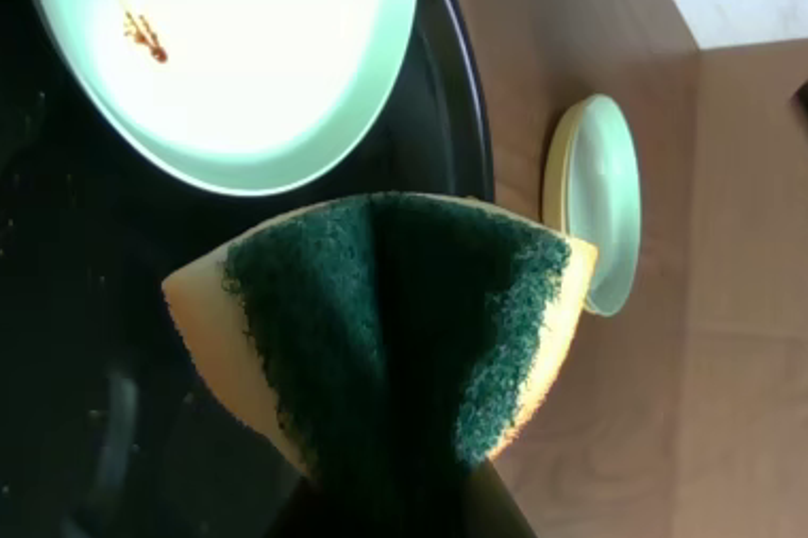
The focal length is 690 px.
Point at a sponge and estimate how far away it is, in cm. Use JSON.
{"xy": [375, 320], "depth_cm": 8.0}
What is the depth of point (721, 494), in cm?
87.5
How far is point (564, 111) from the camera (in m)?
0.566
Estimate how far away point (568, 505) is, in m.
0.586
